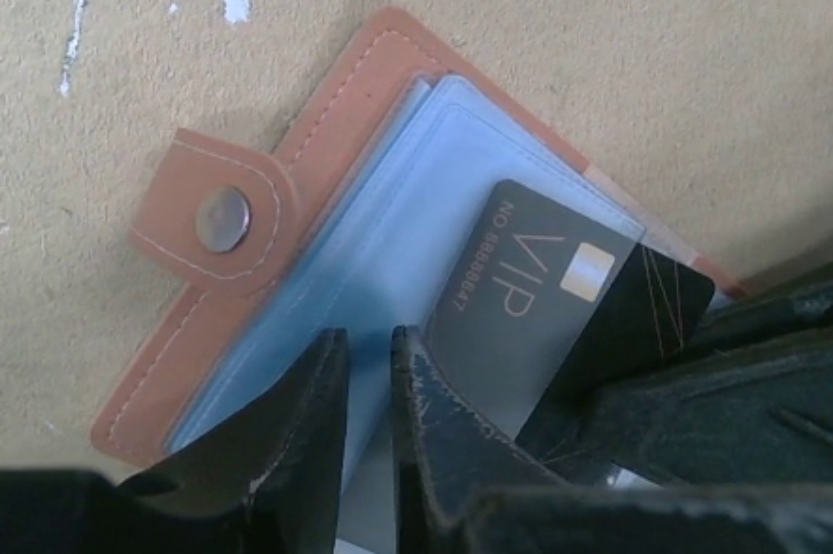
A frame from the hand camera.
Relative to the dark card marked VIP at (541, 289), is the card holder at (334, 110) on the left or the right in the image?
Answer:
Left
In the image, should the card holder at (334, 110) move up or down to reach the dark card marked VIP at (541, 289)?
Answer:
Down
